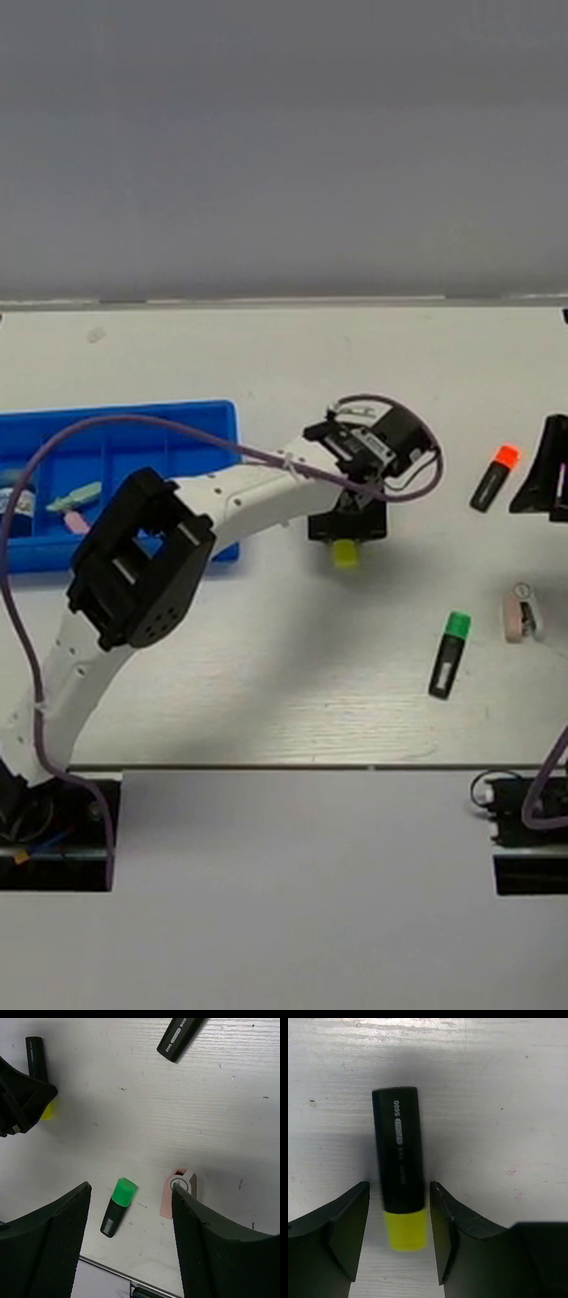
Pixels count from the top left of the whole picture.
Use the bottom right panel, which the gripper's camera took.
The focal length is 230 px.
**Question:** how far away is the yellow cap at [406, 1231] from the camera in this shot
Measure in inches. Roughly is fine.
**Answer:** approximately 6 in

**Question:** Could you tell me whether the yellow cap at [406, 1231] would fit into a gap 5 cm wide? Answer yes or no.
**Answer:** yes

